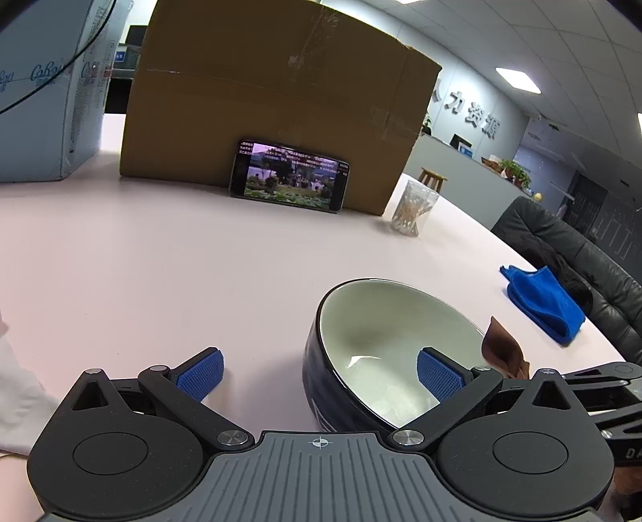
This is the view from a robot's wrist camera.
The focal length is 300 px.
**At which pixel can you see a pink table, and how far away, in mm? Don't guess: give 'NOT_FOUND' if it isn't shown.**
161,281, 195 mm

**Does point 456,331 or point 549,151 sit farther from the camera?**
point 549,151

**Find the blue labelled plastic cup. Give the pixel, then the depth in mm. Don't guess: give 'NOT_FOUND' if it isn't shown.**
NOT_FOUND

